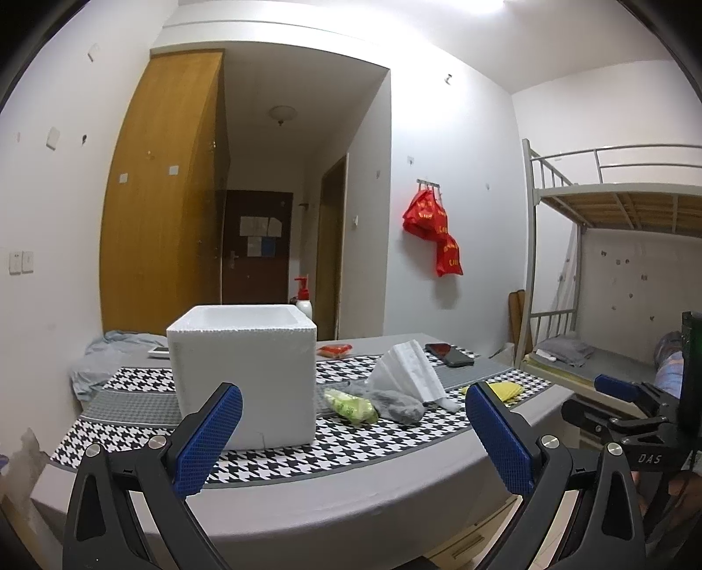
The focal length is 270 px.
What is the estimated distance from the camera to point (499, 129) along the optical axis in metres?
1.97

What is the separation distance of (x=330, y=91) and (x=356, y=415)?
8.534 ft

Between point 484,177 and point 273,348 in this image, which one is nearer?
point 273,348

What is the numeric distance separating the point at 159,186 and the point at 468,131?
93.40 inches

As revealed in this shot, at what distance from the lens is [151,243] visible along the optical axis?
1227mm

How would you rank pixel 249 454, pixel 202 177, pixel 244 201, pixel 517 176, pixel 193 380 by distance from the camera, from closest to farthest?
pixel 193 380, pixel 249 454, pixel 202 177, pixel 517 176, pixel 244 201

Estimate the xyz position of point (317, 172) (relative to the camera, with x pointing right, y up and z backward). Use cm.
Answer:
(-46.9, 174.9, -324.1)

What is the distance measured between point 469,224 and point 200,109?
84.00 inches

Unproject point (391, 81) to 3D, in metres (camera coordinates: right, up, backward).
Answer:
(0.290, 1.685, -1.500)

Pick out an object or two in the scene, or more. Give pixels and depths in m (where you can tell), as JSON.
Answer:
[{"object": "small red packet", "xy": [335, 350], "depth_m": 0.674}, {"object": "white foam box", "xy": [244, 376], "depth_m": 0.283}, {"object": "green crumpled bag", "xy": [350, 405], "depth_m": 0.386}, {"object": "black phone", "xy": [449, 354], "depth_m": 0.689}, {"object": "grey fuzzy cloth", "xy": [397, 404], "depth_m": 0.410}, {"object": "yellow foam net", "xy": [507, 389]}]

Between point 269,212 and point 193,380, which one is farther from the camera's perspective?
point 269,212

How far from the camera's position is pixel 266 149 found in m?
3.27

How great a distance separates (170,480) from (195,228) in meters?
2.09

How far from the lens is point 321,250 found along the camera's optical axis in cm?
311.0

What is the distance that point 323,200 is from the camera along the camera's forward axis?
9.900 feet

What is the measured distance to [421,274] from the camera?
1824 mm

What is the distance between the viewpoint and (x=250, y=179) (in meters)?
3.63

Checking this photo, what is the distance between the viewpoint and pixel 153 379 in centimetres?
43.8
